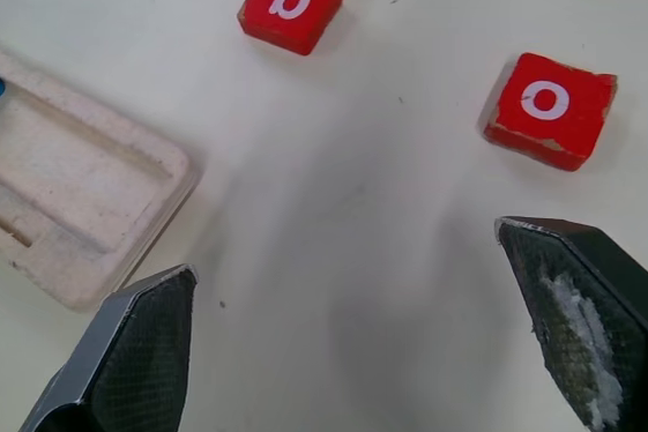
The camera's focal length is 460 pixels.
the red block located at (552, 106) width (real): 3.0 cm
